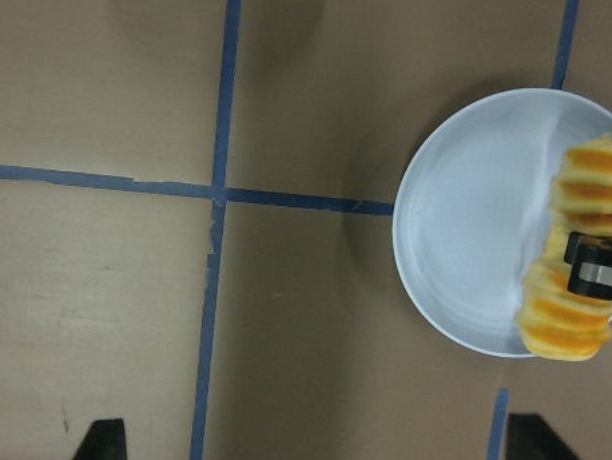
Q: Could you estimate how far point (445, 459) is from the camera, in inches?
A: ~20.4 in.
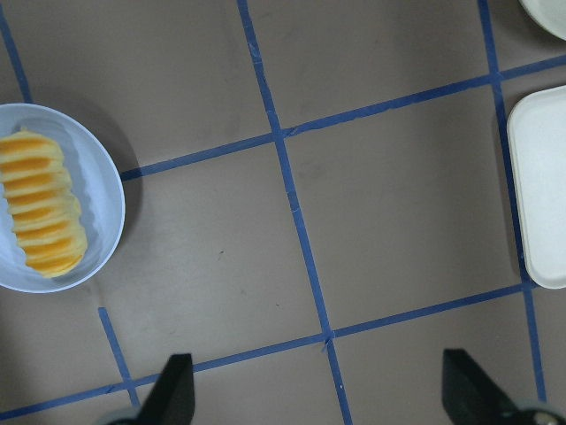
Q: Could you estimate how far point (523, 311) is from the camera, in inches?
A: ~19.2 in.
